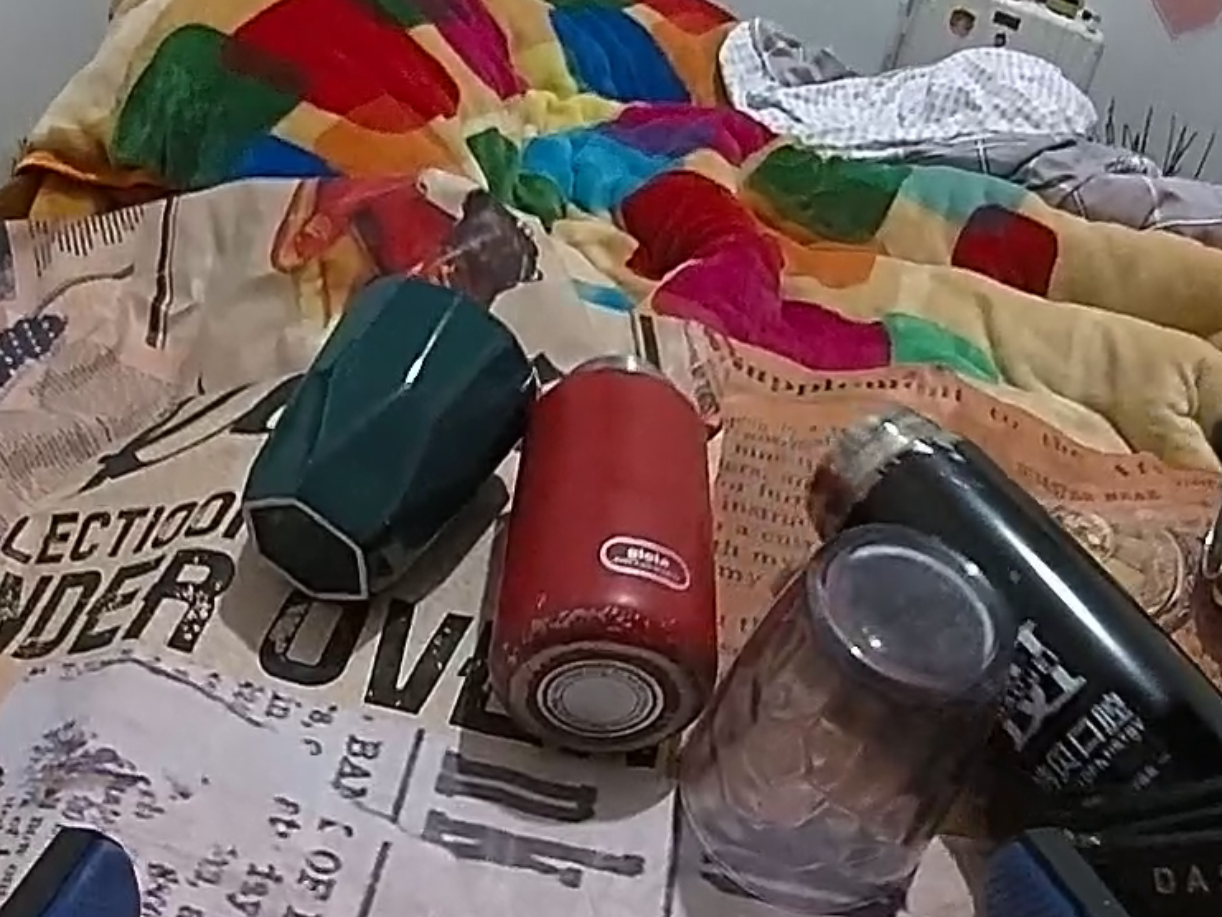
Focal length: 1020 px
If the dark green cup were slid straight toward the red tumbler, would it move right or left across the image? right
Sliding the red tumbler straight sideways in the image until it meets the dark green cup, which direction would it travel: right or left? left
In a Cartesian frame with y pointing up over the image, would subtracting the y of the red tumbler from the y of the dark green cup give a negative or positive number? positive
